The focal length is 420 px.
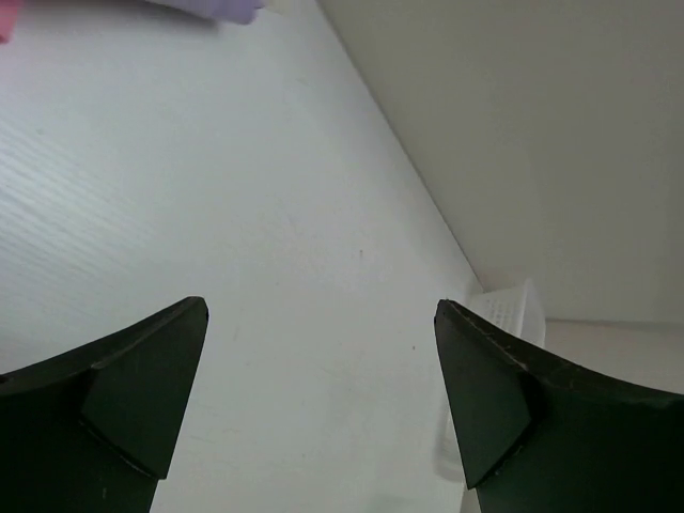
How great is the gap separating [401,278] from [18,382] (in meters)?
0.52

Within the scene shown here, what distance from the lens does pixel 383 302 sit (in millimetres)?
530

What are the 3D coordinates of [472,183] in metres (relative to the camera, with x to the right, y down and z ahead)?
(0.191, -0.106, 0.575)

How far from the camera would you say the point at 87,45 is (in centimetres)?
23.3

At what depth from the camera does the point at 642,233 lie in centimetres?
56.4

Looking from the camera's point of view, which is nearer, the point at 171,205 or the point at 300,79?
the point at 171,205

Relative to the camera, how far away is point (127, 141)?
0.26 meters

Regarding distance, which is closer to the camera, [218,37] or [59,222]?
[59,222]

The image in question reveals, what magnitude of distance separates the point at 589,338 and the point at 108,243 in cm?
93.8

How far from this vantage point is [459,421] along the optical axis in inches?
4.75

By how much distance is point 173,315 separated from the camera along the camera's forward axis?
12.3 centimetres

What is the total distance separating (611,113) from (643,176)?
0.358 ft

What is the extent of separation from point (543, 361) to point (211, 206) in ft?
0.87

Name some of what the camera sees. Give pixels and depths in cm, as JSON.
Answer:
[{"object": "basket", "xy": [511, 309], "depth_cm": 74.9}]

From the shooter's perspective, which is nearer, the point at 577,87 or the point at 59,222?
the point at 59,222

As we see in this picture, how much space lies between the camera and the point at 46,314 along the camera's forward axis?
22.4 centimetres

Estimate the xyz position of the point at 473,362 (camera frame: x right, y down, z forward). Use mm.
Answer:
(36, 26, 107)

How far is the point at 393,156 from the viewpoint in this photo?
53.3 cm
